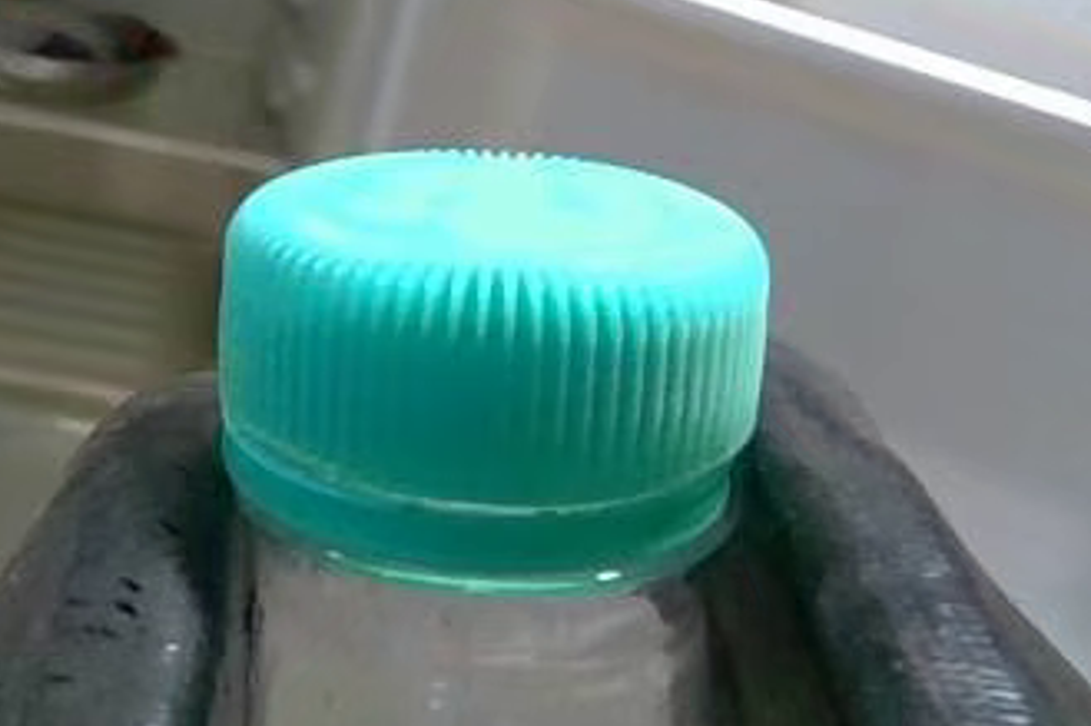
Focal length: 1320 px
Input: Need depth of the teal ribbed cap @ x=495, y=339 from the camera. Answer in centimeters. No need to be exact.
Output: 7 centimeters
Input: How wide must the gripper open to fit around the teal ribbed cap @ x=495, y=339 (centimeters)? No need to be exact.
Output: 3 centimeters
